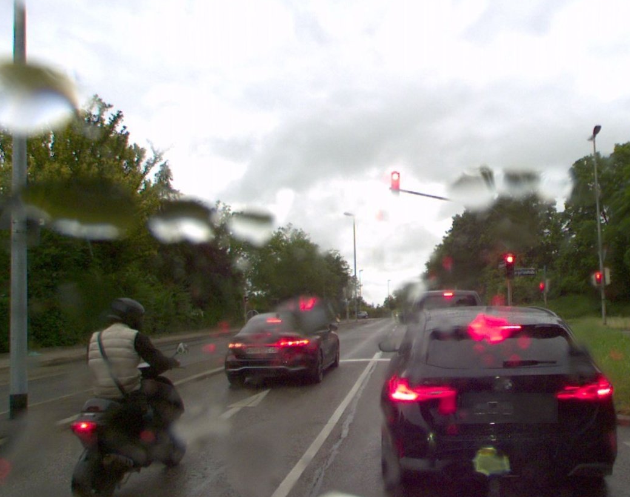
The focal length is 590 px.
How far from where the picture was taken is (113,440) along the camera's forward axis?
16.2ft

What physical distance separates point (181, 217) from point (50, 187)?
11.9 m

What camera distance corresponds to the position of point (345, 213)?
56.9 metres

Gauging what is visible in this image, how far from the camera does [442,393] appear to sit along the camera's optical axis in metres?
4.12

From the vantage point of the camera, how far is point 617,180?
1771 inches

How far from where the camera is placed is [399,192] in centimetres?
1936

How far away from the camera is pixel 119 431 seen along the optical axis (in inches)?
196

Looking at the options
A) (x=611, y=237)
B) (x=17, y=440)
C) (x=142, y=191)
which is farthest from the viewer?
(x=611, y=237)

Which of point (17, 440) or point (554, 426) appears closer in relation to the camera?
point (554, 426)

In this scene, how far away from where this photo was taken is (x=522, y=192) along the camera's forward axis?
189 ft

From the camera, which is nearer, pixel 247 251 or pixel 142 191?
pixel 142 191

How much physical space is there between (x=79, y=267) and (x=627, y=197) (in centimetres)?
3549

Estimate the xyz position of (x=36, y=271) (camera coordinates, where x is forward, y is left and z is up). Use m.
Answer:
(25.49, 10.52, -1.01)

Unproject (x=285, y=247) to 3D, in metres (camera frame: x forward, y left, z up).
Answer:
(74.51, 2.65, -0.07)

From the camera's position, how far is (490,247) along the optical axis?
61625 millimetres

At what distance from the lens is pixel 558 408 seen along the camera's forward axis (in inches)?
152

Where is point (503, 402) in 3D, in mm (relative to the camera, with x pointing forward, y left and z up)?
(3992, -1387, -1095)

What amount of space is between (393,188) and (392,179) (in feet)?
1.03

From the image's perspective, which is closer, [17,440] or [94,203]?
[17,440]

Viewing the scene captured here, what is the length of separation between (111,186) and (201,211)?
17.0m

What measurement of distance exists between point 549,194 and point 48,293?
48.4m

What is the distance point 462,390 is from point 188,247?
37271 millimetres

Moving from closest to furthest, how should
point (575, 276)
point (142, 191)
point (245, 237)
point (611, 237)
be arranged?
1. point (142, 191)
2. point (611, 237)
3. point (575, 276)
4. point (245, 237)
